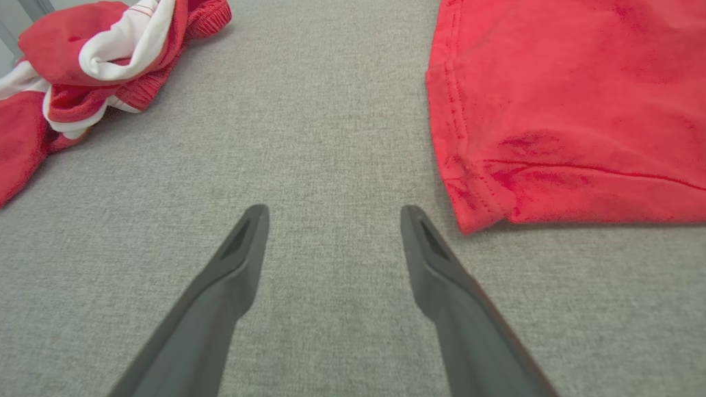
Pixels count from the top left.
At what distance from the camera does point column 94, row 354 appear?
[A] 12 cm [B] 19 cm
A
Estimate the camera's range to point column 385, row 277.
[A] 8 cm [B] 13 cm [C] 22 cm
B
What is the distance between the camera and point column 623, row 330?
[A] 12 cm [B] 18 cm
A
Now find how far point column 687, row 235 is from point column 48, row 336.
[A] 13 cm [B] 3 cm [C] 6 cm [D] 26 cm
D
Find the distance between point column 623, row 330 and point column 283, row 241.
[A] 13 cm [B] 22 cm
A
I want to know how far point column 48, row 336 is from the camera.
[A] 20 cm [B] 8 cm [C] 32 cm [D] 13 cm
D
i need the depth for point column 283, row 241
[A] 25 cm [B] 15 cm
B
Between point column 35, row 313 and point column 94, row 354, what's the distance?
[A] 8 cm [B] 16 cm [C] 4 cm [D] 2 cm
C
